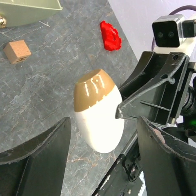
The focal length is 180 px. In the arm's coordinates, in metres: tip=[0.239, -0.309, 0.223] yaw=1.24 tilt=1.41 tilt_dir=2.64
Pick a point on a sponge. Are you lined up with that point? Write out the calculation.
Sponge: pixel (98, 112)
Where the gripper would land if it went straight down: (11, 152)
Offset right in the picture ~ 0.014 m
Offset up in the picture ~ 0.018 m
Picture right, in the arm's axes = (cos(yaw), sin(yaw)) = (cos(1.24), sin(1.24)) = (0.325, 0.946)
Picture up, in the arm's axes = (-sin(yaw), cos(yaw)) = (-0.946, 0.325)
Move = offset right * picture right + offset up * picture up = 0.014 * (0.325, 0.946) + 0.018 * (-0.946, 0.325) = (-0.012, 0.019) m
Goal = tip + move = (0.239, -0.309) + (-0.012, 0.019) = (0.227, -0.290) m
Length of the move = sqrt((-0.012)**2 + 0.019**2) = 0.022 m
Lined up (within 0.02 m)? 0.022 >= 0.02, so no
